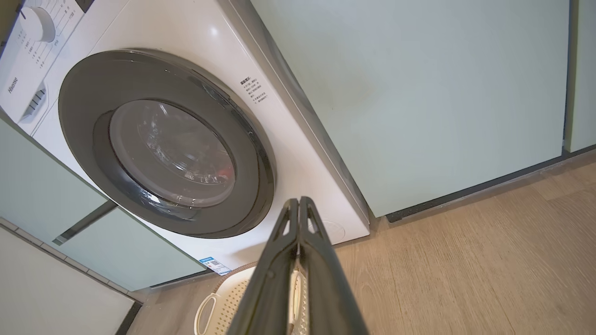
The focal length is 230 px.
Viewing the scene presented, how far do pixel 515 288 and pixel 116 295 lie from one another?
150.0 centimetres

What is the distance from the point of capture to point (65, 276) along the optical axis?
0.927 m

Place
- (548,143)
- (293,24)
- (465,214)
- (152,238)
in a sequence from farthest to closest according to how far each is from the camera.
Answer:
(152,238) > (465,214) > (548,143) > (293,24)

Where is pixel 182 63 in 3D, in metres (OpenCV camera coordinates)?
(-0.194, -0.177, 0.375)

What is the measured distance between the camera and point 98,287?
40.04 inches

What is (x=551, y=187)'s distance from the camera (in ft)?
1.615

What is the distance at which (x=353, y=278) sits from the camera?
597 mm

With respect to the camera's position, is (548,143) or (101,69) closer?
(101,69)

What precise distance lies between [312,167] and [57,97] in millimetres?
576

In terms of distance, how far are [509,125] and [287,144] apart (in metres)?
0.433

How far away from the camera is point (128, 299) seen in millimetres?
1103

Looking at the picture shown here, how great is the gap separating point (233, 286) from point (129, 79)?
22.62 inches

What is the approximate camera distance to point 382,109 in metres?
0.421

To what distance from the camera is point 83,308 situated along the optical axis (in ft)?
3.088

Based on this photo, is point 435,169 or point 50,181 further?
point 50,181

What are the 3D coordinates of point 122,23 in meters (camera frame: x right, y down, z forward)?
(-0.299, -0.247, 0.369)

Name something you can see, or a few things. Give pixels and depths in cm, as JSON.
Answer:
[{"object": "door", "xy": [84, 102], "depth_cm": 43.5}]

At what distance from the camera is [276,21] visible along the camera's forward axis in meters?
0.348
